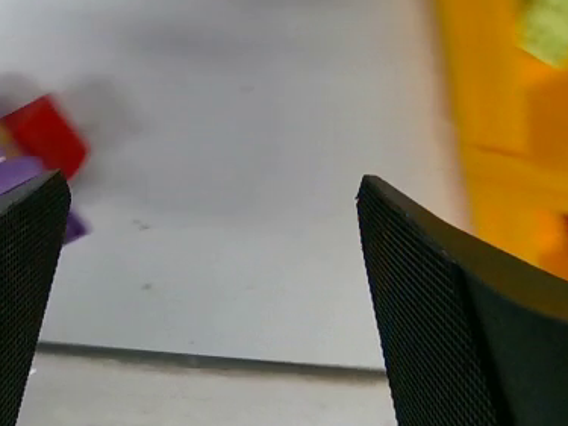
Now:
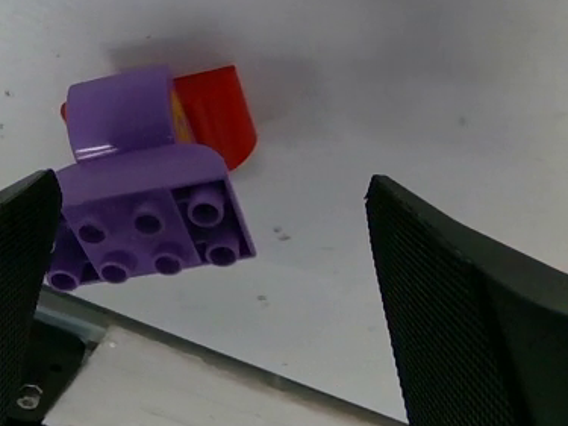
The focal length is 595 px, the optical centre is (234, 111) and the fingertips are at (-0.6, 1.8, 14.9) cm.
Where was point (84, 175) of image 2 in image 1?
out of view
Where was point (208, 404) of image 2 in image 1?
[137, 401]
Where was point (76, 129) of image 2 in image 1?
out of view
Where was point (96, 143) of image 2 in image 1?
out of view
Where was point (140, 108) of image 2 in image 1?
out of view
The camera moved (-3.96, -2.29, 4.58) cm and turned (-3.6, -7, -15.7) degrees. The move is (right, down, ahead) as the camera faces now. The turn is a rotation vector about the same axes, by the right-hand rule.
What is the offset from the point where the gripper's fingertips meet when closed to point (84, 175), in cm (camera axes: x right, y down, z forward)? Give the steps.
Same point in image 1: out of view, so can't triangulate
Estimated depth ≈ 16.7 cm
Right of the camera = (x - centre x) · depth / focal length = (84 - 234) · 16.7 / 595 = -4.2 cm
Down from the camera = (y - centre y) · depth / focal length = (175 - 111) · 16.7 / 595 = 1.8 cm
Offset = (right, down, depth) - fingertips = (-4.2, 1.8, 16.7) - (-0.6, 1.8, 14.9) = (-3.6, 0.0, 1.8) cm
Between the fingers? maybe
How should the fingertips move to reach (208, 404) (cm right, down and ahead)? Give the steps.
Same point in image 1: (137, 401)
Lens distortion: small
Without the rotation = (137, 401) rotated by (3.6, 7, 15.7) degrees = (145, 326)
Shift in y = 326 - 404 = -78 px
Pixels from centre = 326 - 111 = 215 px
Depth = (focal length · move down - pixels from centre · move ahead) / shift = (595 · (-2.29) - 215 · 4.58) / (-78) = (-1362.55 - 984.7) / (-78) = -2347.25 / (-78) = 30.1 cm
Right of the camera = (x - centre x) · depth / focal length = (208 - 234) · 30.1 / 595 = -1.3 cm
Down from the camera = (y - centre y) · depth / focal length = (404 - 111) · 30.1 / 595 = 14.8 cm
Offset = (right, down, depth) - fingertips = (-1.3, 14.8, 30.1) - (-0.6, 1.8, 14.9) = (-0.7, 13.0, 15.2) cm
Between the fingers? no
